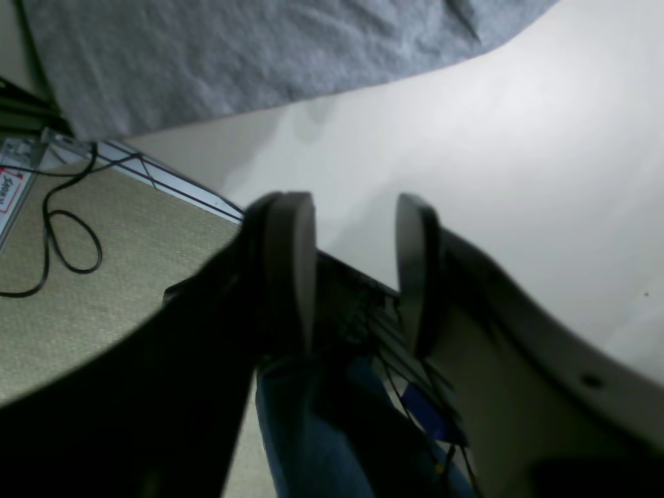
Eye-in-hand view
### From where the camera sits, does the point at (115,31) lie nearer than the point at (603,303)? (Y/N)
Y

### I'd like to know the distance between the point at (603,303) and the point at (523,171).
About 18.1 cm

### distance camera the point at (570,102)
About 27.9 cm

### How much distance lies between the point at (115,31) and the point at (524,117), point to point?
About 25.4 cm

### Kindly provide the distance between the point at (135,68) and the point at (570,102).
About 29.3 cm

### quick q: the point at (517,72) under 10 cm from the cam? (Y/N)
N

### Would you say the point at (524,117) sits under 51 cm away from the camera? (Y/N)
Y

